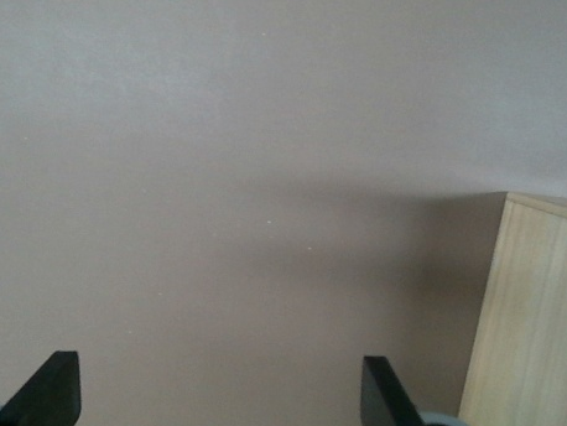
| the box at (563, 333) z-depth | 51.9 cm |
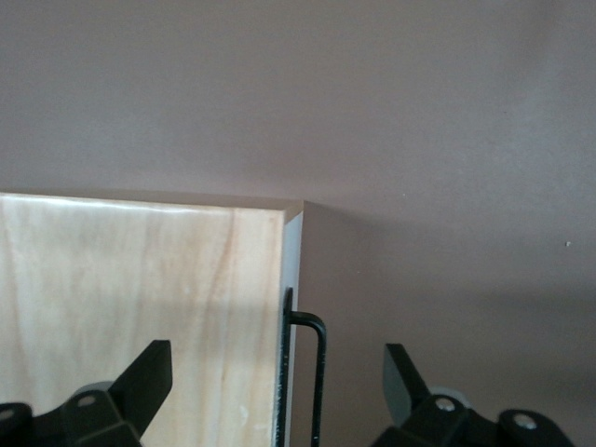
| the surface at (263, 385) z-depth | 24.1 cm |
